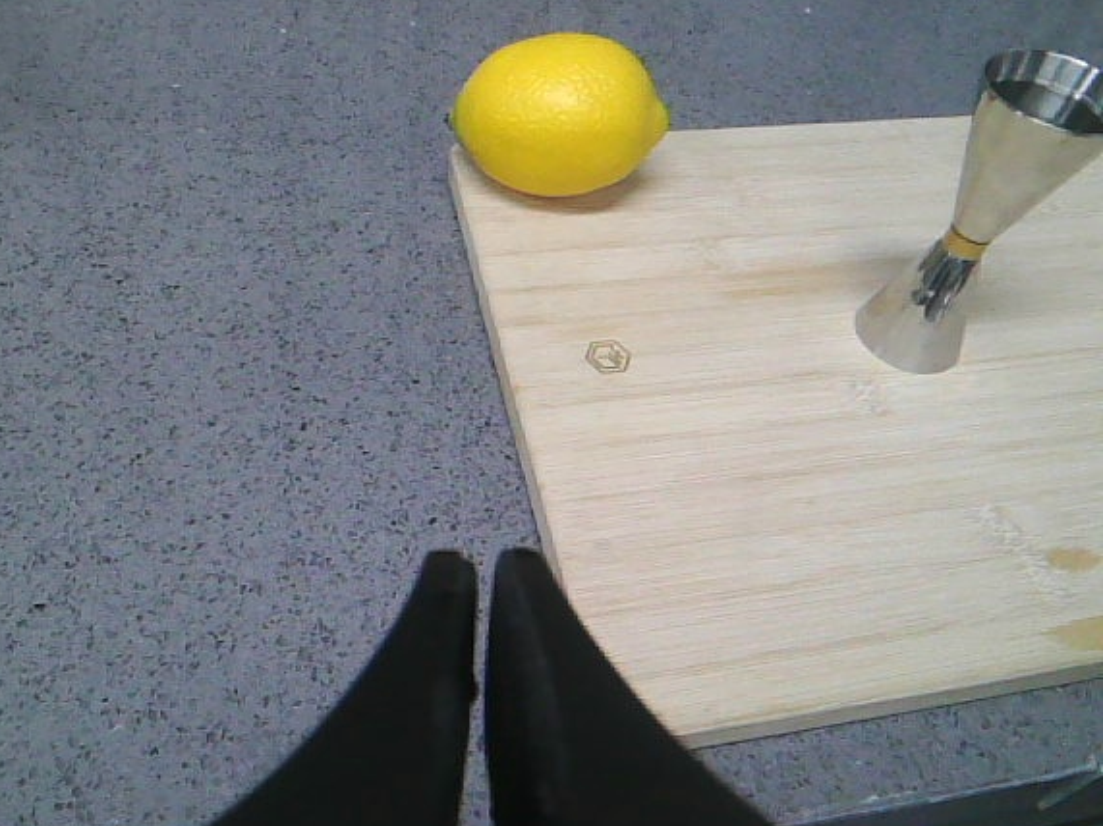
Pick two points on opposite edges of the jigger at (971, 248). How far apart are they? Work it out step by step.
Physical size: about 12.2 cm
Edges: (908, 371), (1070, 57)
Size in pixels = sqrt((1070 - 908)^2 + (371 - 57)^2) = 353 px
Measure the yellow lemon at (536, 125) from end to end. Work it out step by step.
Physical size: about 7.8 cm
Edges: (473, 157), (645, 71)
Size in pixels = sqrt((645 - 473)^2 + (157 - 71)^2) = 192 px
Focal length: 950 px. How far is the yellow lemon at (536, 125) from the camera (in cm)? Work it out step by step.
Distance = focal length * physical size / size in pixels = 950 * 7.8 / 192 = 38.6 cm
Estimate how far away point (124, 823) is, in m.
0.26
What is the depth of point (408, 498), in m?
0.34
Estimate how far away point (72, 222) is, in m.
0.41
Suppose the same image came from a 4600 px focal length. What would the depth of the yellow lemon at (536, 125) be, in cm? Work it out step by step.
Distance = focal length * physical size / size in pixels = 4600 * 7.8 / 192 = 186.9 cm
